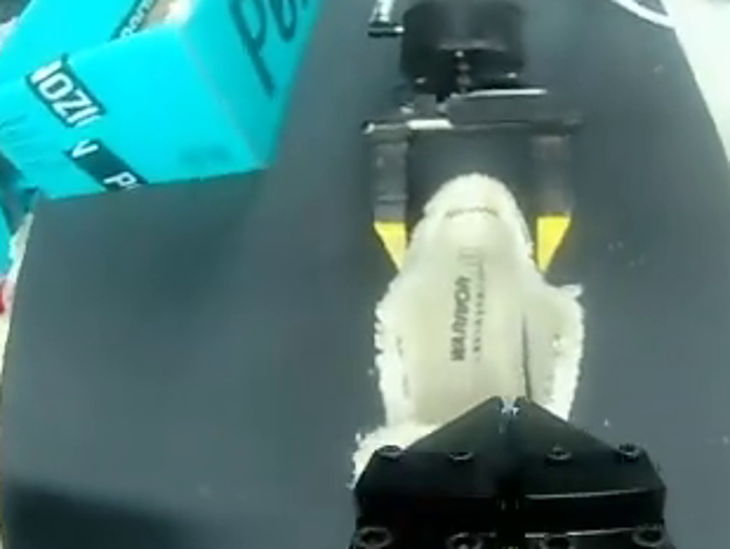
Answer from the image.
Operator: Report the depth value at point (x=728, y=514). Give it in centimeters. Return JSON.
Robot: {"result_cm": 22.1}
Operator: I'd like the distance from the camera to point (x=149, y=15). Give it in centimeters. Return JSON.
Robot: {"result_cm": 54.8}
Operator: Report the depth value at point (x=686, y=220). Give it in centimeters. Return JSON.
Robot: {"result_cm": 30.0}
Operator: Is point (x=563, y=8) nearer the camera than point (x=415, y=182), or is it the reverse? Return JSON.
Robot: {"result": "point (x=415, y=182)"}
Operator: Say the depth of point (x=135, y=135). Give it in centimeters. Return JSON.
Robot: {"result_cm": 35.3}
